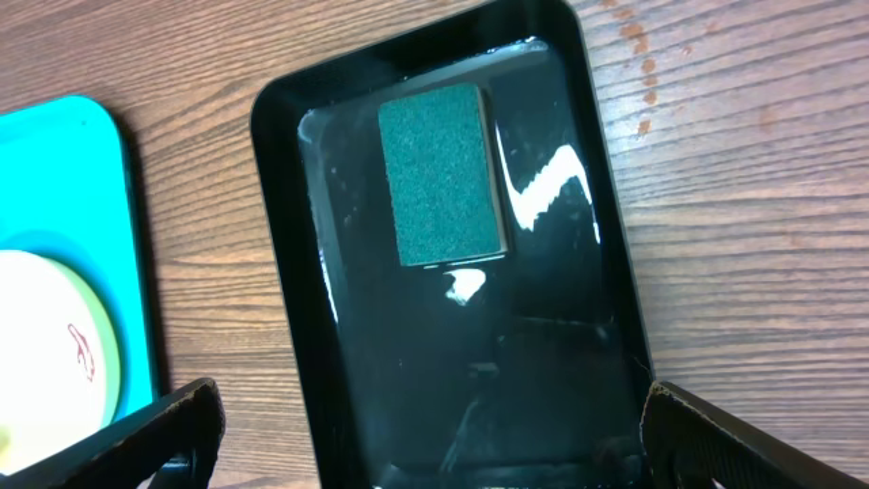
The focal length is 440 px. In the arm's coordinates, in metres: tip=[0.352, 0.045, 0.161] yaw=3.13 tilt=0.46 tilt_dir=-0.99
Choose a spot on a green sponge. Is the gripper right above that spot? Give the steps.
Green sponge: pixel (432, 136)
Where the gripper would land: (508, 288)
Gap right in the picture ≈ -0.039 m
Gap up in the picture ≈ 0.084 m
Picture right, in the arm's axes = (cos(yaw), sin(yaw)) = (cos(3.13), sin(3.13)) = (-1.000, 0.012)
Picture up, in the arm's axes = (-sin(yaw), cos(yaw)) = (-0.012, -1.000)
Move = gap right * picture right + gap up * picture up = -0.039 * (-1.000, 0.012) + 0.084 * (-0.012, -1.000) = (0.038, -0.084) m
Target = tip + move = (0.352, 0.045) + (0.038, -0.084) = (0.390, -0.039) m
Length of the move = sqrt(0.038^2 + (-0.084)^2) = 0.092 m
Lined up (within 0.02 m)? 0.092 >= 0.02, so no
